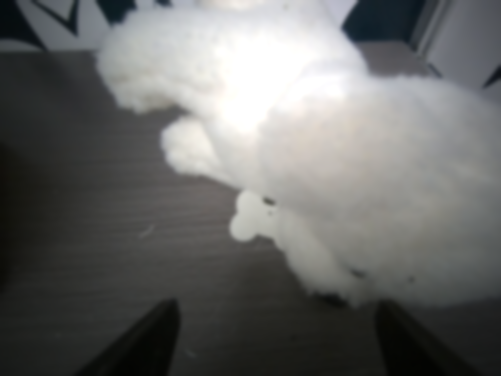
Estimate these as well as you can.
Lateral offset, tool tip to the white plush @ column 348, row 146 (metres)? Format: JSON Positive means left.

{"left_m": -0.020}

